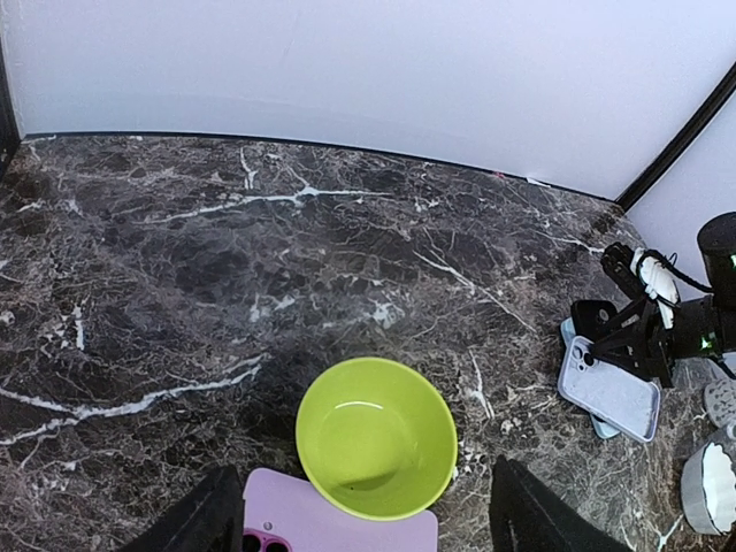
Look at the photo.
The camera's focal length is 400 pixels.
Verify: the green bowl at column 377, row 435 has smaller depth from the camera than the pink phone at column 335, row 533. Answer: no
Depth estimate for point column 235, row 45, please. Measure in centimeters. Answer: 37 cm
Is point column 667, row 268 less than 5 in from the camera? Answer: no
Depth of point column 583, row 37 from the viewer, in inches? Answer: 17 in
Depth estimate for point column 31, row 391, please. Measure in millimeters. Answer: 213 mm
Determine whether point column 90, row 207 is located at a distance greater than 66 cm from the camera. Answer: no
